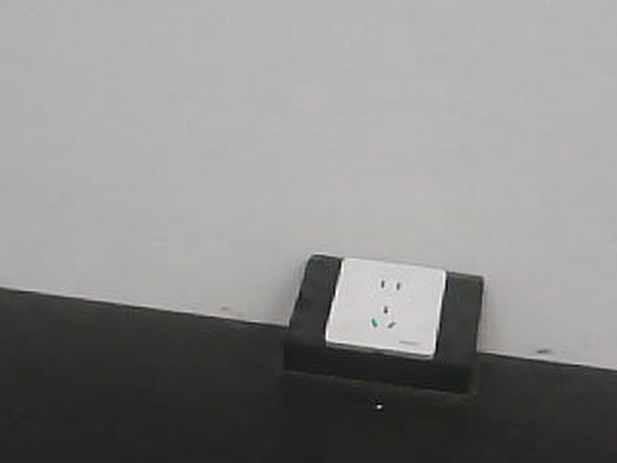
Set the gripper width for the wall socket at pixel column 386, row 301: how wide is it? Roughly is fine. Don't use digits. eighty-seven millimetres
